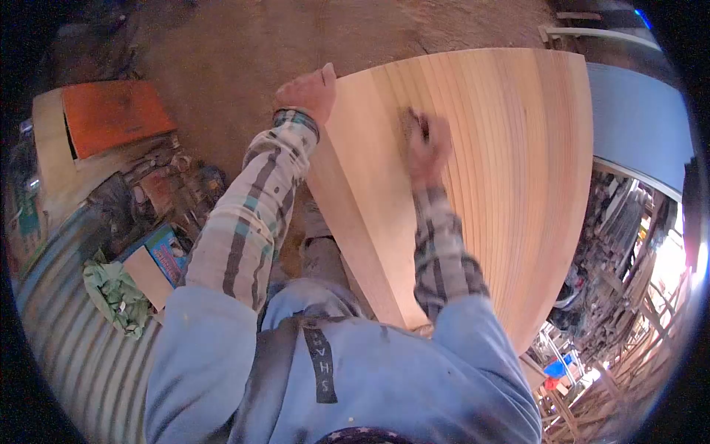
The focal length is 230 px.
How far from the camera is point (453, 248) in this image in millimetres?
340

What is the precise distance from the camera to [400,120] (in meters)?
0.372

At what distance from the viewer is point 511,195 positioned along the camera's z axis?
0.495 meters

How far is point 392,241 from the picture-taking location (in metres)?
0.491

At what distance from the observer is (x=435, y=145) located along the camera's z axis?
0.344 m

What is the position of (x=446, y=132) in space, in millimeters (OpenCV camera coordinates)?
(158, -141, 341)

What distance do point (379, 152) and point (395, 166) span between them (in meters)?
0.042

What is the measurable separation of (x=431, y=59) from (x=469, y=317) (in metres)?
0.445

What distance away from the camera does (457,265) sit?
332 millimetres

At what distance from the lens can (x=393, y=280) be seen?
54.5 centimetres

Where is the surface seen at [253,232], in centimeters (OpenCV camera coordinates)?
(-9.6, 1.6, 20.5)

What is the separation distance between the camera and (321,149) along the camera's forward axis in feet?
1.227

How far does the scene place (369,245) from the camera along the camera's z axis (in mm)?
483

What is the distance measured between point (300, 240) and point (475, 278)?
65.4 cm

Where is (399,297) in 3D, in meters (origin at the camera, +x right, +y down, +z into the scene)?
(0.126, 0.218, 0.577)
